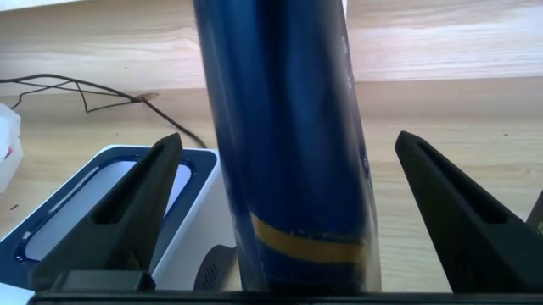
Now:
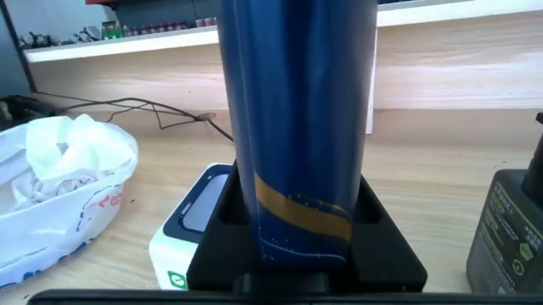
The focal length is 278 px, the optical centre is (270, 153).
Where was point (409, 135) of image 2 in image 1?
[388, 108]
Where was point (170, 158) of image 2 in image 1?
[89, 147]
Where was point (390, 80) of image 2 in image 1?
[365, 46]
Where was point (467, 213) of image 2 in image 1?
hidden
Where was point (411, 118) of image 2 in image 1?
[388, 90]
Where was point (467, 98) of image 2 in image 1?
[450, 67]
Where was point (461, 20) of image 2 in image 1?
out of view
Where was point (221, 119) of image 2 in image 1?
[163, 100]
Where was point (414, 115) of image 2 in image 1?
[391, 88]
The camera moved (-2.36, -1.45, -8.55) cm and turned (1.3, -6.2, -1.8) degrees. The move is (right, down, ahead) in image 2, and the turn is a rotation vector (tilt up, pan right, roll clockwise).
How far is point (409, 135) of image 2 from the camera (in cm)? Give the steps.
In image 1: (388, 108)
Lens distortion: small
Corrected for the turn = (388, 108) rotated by (-1.3, 6.2, 1.8) degrees = (426, 117)
Parallax in y = 117 - 135 = -18 px
Pixels from centre = 117 - 153 = -36 px
Depth = (focal length × move down - pixels from centre × move ahead) / parallax = (278 × (-1.45) - (-36) × (-8.55)) / (-18) = (-403.1 - 307.8) / (-18) = -710.9 / (-18) = 39.5 cm
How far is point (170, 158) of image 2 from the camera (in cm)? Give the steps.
In image 1: (89, 147)
Lens distortion: small
Corrected for the turn = (89, 147) rotated by (-1.3, 6.2, 1.8) degrees = (129, 149)
Parallax in x = 129 - 170 = -41 px
Pixels from centre = 129 - 270 = -141 px
Depth = (focal length × move right - pixels from centre × move ahead) / parallax = (278 × (-2.36) - (-141) × (-8.55)) / (-41) = (-656.08 - 1205.55) / (-41) = -1861.63 / (-41) = 45.4 cm
